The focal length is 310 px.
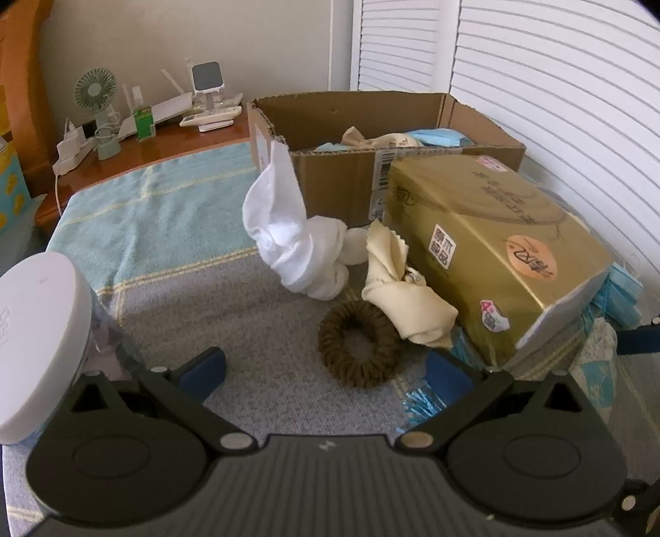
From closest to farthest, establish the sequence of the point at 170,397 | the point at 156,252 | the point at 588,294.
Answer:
the point at 170,397 → the point at 588,294 → the point at 156,252

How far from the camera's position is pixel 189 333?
6.29 inches

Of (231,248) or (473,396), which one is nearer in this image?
(473,396)

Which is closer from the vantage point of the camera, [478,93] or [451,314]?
[451,314]

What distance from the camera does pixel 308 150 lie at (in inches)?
11.44

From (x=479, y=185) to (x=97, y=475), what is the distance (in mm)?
203

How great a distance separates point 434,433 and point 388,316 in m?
0.091

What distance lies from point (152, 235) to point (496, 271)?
0.788ft

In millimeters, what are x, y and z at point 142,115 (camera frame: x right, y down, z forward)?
(-393, -346, 504)

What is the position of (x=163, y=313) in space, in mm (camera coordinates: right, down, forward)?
(-99, 22, 168)

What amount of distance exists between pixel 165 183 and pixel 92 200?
0.099 m

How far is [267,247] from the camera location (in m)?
0.147

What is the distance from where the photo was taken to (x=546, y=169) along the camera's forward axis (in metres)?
0.304

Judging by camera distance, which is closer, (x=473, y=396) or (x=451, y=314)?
(x=473, y=396)

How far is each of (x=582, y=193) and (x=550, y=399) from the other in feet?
1.118

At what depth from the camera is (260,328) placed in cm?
16.4

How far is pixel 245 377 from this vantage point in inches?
5.67

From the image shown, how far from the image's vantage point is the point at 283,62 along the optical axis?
0.708 metres

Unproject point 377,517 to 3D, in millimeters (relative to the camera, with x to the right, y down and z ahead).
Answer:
(8, 38, 38)

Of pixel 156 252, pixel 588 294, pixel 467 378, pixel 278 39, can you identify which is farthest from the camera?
pixel 278 39

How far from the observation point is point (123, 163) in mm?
465

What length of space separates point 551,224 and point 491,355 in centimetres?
8.1

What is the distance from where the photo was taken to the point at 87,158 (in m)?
0.515
